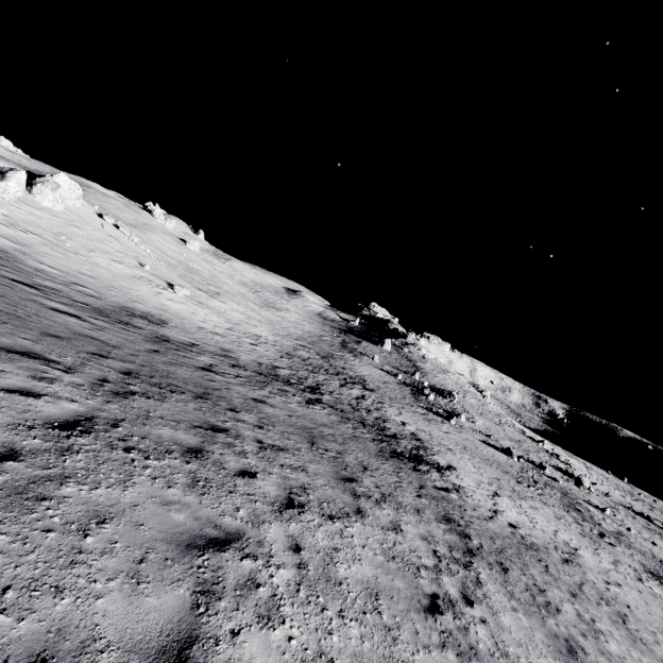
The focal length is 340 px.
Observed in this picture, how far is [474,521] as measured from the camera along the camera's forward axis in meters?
12.9

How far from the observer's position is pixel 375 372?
2301 inches

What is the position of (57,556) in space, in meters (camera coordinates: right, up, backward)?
(-2.61, -2.15, -3.22)

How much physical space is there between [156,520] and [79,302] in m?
15.1

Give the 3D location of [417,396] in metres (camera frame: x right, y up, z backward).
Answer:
(13.16, -10.15, -52.45)

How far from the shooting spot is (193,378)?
40.8 ft

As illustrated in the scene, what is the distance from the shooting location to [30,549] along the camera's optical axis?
3141 millimetres

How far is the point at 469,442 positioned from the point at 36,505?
3722 centimetres

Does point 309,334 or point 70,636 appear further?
point 309,334

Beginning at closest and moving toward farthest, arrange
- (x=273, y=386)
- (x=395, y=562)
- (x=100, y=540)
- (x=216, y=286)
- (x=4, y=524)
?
(x=4, y=524), (x=100, y=540), (x=395, y=562), (x=273, y=386), (x=216, y=286)

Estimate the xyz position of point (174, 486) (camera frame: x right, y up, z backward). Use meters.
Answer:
(-2.46, -2.43, -5.32)

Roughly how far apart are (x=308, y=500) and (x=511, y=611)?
5.14 meters

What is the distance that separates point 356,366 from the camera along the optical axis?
182 ft

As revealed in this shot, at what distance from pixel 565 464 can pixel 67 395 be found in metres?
67.1

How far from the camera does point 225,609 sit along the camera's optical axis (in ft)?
12.0

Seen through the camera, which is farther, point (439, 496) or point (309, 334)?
point (309, 334)

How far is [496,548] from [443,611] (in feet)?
21.3

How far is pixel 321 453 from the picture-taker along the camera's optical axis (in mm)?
11218

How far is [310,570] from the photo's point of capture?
5126 millimetres

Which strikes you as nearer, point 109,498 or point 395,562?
point 109,498

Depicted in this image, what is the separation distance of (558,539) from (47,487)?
21.6m

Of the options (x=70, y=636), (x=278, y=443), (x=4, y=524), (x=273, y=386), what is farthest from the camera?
(x=273, y=386)

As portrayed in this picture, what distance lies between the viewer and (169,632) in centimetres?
310
